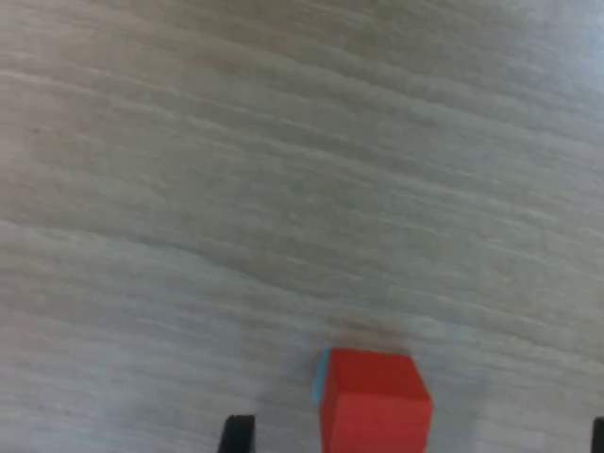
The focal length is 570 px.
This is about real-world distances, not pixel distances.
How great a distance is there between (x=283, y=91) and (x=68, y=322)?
92 mm

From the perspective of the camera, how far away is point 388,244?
0.546 feet

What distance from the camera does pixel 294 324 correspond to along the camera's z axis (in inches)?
6.79

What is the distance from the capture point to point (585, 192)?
0.163 meters

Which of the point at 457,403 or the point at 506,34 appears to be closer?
the point at 506,34

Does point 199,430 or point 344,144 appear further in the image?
point 199,430

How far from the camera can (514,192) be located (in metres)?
0.163

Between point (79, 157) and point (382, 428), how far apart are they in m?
0.109

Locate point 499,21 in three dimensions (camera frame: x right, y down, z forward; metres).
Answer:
(0.051, -0.054, 0.151)

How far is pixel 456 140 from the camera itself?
15.9 centimetres

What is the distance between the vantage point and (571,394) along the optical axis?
0.180 m

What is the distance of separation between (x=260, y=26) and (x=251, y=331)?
86 millimetres

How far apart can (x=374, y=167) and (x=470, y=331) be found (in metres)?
0.058

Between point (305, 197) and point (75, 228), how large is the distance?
6.5 cm

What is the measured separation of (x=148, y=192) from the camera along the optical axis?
161 millimetres

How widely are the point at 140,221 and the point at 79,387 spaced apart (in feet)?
0.185

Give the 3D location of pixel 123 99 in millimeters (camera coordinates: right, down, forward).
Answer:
(-47, -34, 155)

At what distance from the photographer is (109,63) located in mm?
152

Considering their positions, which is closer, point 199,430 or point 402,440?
point 402,440

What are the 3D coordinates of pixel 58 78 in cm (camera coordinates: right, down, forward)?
(-6.4, -3.9, 15.3)

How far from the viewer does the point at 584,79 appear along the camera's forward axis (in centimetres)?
15.5
